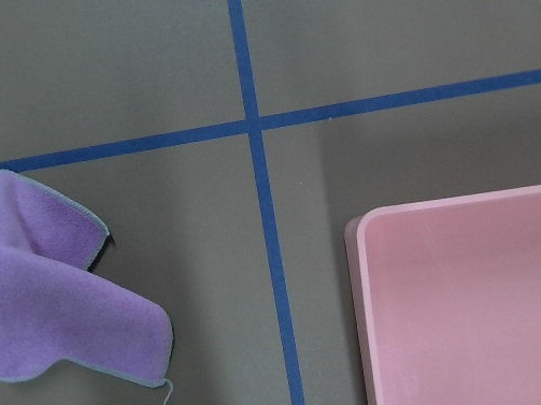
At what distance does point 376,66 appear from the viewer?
0.376 metres

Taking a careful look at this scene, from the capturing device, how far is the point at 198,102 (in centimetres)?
37.3

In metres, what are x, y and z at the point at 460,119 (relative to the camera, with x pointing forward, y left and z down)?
(0.376, -0.140, -0.061)

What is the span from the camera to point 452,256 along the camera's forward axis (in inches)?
14.63

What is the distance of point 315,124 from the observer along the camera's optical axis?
0.374 metres

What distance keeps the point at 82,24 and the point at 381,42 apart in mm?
223

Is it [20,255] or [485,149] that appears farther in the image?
[485,149]

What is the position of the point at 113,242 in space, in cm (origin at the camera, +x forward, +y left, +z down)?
(37.3, 12.0, 3.0)

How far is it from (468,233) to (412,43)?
14.6cm

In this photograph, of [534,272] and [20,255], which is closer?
[20,255]

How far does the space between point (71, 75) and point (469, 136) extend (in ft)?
0.984

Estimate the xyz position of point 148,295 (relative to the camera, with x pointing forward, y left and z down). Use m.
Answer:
(0.373, 0.093, 0.071)

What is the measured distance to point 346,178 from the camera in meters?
0.374

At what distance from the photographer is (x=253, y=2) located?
37.4 cm

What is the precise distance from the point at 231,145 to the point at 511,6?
0.748 feet

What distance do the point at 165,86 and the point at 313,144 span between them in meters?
0.119

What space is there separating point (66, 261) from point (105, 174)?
72 millimetres

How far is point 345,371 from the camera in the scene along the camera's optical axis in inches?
14.70

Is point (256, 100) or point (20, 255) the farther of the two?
point (256, 100)

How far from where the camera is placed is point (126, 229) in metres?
0.373

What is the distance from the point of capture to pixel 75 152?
37.1 centimetres
